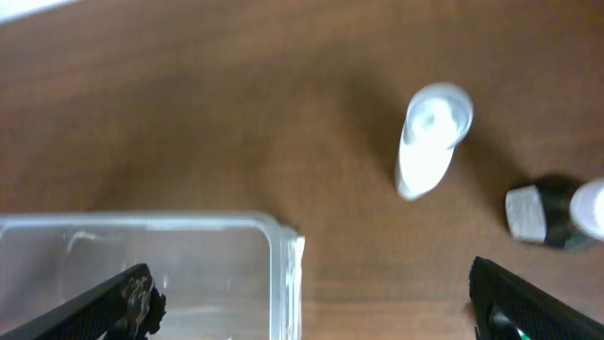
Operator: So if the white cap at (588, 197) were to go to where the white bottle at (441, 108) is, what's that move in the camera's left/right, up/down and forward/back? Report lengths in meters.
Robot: left by 0.079, up by 0.045, back by 0.004
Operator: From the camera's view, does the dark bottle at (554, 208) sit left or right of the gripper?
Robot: right
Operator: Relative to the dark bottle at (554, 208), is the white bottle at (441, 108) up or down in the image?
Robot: up
